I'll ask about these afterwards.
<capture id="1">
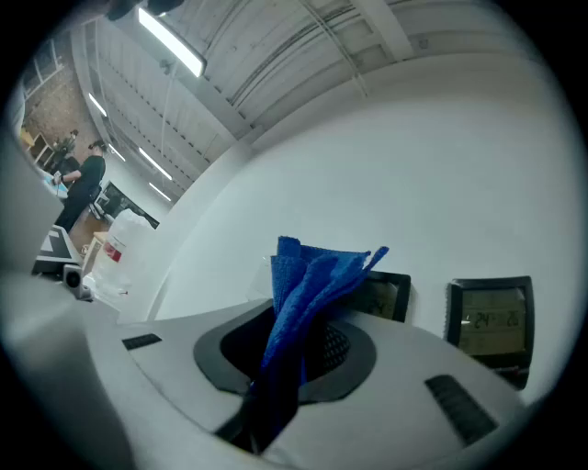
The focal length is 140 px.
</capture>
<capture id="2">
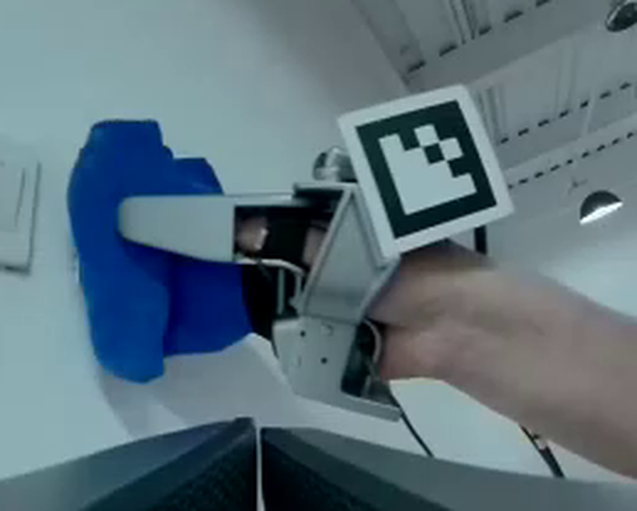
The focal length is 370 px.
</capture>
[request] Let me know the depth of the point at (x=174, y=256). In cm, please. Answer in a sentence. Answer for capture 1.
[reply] It's roughly 97.0cm from the lens.
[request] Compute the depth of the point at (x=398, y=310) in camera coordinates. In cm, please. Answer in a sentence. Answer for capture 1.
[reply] The depth is 8.2cm.
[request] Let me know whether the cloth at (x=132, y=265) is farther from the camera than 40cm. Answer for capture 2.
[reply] nope
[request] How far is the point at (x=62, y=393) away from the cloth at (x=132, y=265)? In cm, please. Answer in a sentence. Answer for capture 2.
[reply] My estimate is 8.9cm.
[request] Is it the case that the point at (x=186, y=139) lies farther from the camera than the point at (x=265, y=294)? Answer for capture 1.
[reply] yep
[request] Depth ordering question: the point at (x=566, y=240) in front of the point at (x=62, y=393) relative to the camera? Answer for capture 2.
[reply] nope
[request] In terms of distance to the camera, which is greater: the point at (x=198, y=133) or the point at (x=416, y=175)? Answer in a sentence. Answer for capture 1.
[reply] The point at (x=198, y=133), it's more distant.
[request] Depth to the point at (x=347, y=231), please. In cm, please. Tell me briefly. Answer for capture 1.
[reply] About 16.6cm.
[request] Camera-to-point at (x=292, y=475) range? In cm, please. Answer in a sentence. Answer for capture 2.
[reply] It's 9.4cm away.
